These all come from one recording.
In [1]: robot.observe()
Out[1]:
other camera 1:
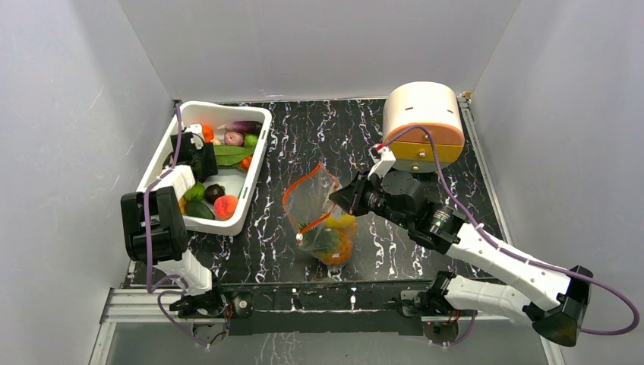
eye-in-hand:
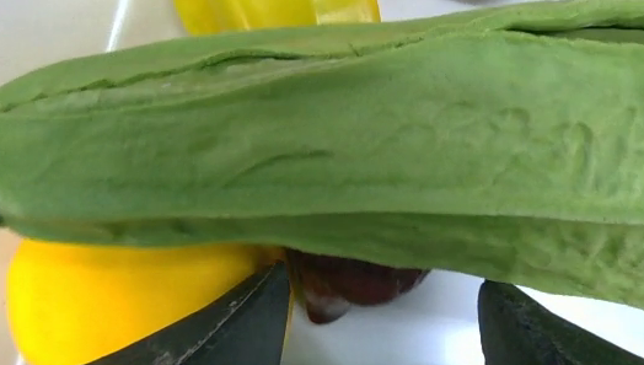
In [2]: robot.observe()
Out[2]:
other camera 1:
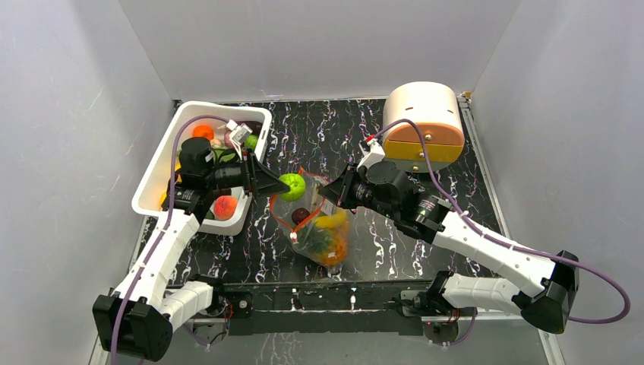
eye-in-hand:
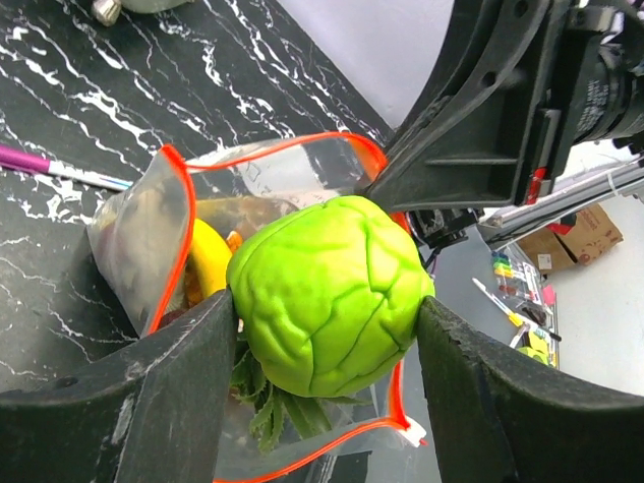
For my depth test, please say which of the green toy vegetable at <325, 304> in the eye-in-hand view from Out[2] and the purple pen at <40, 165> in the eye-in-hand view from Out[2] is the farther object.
the purple pen
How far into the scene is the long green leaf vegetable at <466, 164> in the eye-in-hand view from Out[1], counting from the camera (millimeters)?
101 mm
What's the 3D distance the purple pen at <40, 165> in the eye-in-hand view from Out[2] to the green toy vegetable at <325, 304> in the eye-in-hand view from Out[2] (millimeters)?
338 mm
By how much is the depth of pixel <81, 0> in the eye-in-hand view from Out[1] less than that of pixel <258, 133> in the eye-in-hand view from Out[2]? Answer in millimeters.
384 mm
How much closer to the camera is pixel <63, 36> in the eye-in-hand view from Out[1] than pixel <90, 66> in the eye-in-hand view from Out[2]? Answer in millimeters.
256 mm
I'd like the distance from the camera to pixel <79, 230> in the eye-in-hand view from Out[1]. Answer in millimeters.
105 mm
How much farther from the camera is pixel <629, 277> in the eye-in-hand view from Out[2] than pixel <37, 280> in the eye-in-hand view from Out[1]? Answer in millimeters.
2471 mm
